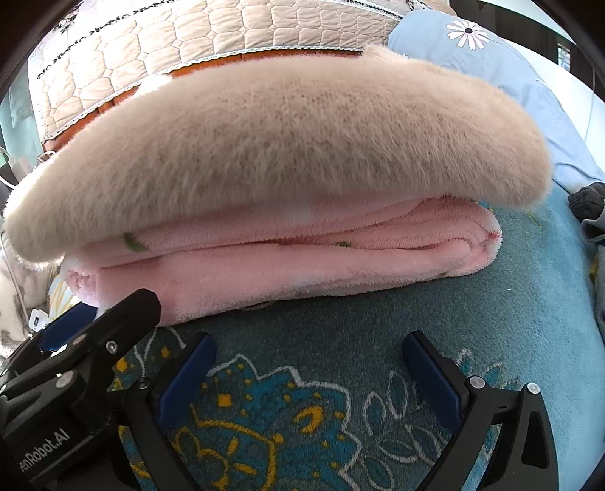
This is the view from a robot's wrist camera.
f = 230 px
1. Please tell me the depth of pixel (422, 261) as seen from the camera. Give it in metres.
roughly 0.103 metres
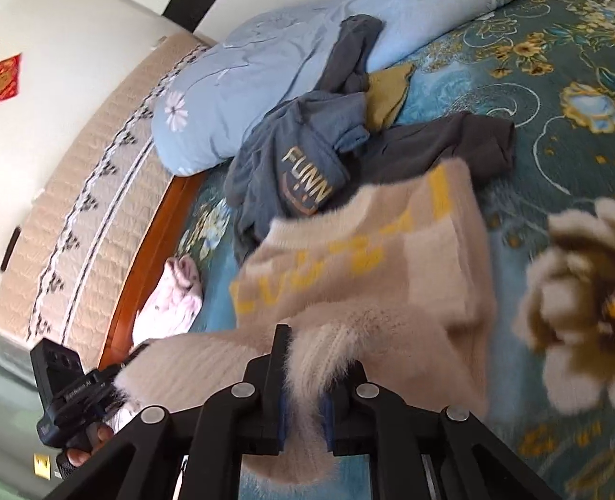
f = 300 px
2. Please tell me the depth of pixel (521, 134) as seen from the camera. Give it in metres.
roughly 0.219 metres
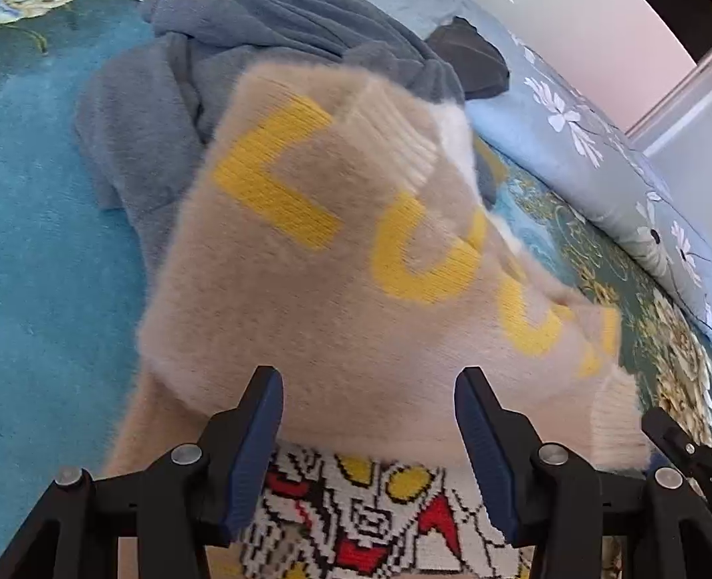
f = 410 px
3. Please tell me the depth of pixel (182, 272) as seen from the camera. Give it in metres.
roughly 0.151 metres
